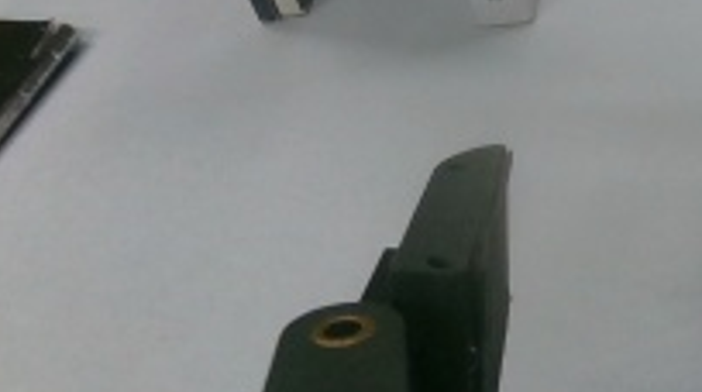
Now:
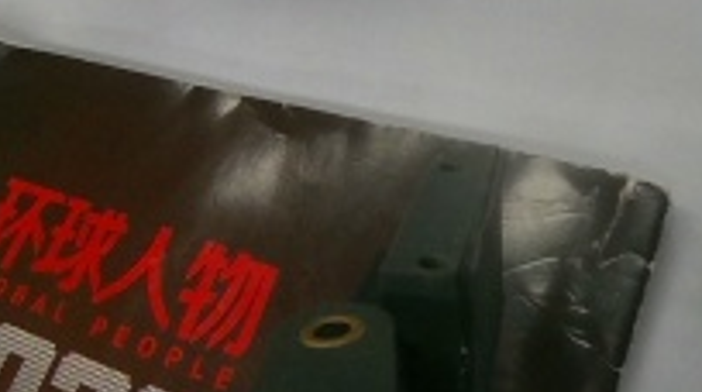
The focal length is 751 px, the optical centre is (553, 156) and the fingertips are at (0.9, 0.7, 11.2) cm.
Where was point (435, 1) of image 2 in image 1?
[507, 76]
